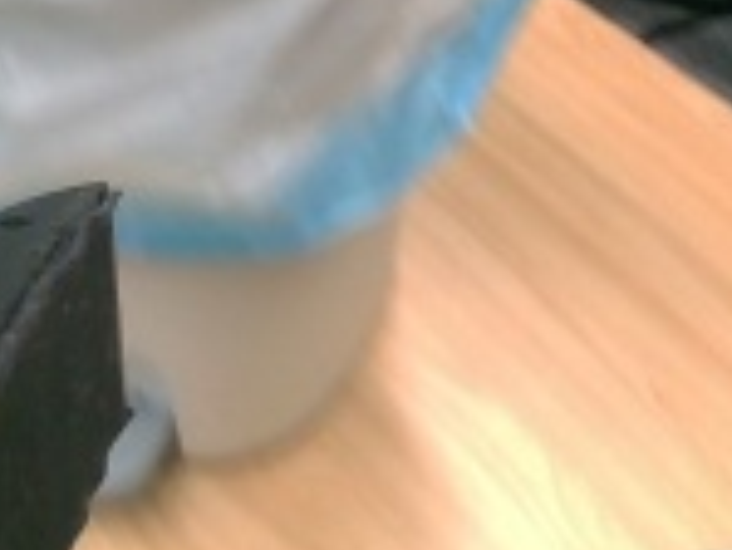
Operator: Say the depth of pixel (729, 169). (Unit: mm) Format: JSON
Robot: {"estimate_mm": 552}
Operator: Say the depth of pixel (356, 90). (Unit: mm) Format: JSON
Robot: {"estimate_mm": 286}
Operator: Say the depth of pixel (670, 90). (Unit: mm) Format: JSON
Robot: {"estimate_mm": 593}
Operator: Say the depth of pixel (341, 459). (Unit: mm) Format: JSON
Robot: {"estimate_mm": 425}
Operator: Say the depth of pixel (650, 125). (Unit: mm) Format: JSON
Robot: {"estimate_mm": 572}
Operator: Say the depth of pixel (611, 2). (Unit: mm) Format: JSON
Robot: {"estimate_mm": 1750}
